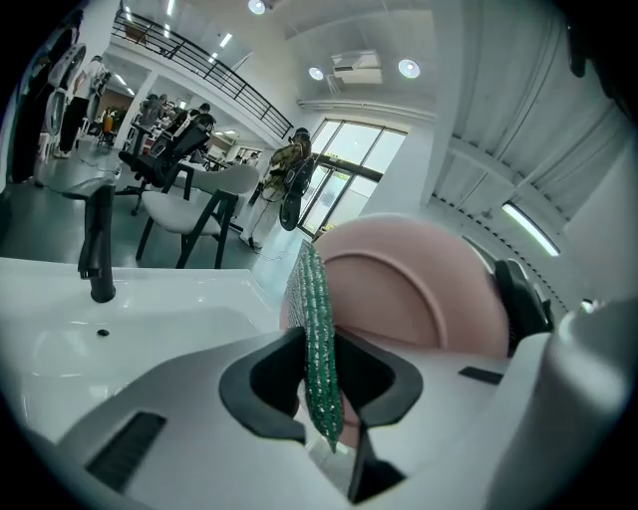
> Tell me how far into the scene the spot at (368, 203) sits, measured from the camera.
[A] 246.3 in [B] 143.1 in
[B] 143.1 in
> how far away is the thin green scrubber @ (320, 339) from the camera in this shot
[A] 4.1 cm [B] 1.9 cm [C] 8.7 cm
[C] 8.7 cm
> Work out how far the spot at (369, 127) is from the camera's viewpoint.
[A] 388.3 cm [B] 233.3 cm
[A] 388.3 cm
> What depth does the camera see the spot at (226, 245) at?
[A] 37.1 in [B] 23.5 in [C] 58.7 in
[C] 58.7 in
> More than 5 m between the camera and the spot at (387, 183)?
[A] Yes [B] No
[B] No
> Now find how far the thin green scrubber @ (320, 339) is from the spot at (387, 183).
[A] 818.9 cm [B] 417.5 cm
[B] 417.5 cm
